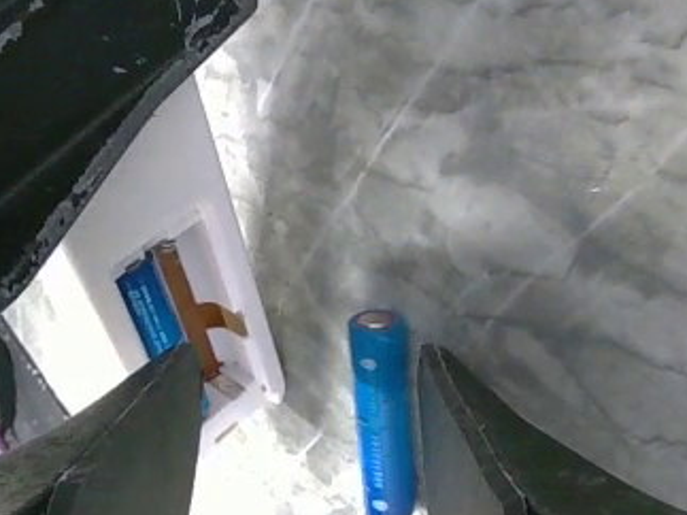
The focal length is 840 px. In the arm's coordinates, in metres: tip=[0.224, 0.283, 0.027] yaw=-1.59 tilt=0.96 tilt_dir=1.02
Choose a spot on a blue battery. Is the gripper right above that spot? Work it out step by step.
Blue battery: pixel (377, 333)
Spot straight below the gripper: (357, 342)
Gap right in the picture: about 0.004 m
Gap up in the picture: about 0.004 m
Picture right, in the arm's axes = (cos(yaw), sin(yaw)) = (cos(-1.59), sin(-1.59)) = (-0.019, -1.000)
Picture up, in the arm's axes = (-sin(yaw), cos(yaw)) = (1.000, -0.019)
Move = gap right * picture right + gap up * picture up = 0.004 * (-0.019, -1.000) + 0.004 * (1.000, -0.019) = (0.004, -0.004) m
Goal = tip + move = (0.224, 0.283) + (0.004, -0.004) = (0.228, 0.279) m
Distance to move = sqrt(0.004^2 + (-0.004)^2) = 0.006 m
Lined up (within 0.02 m)? 0.006 < 0.02, so yes
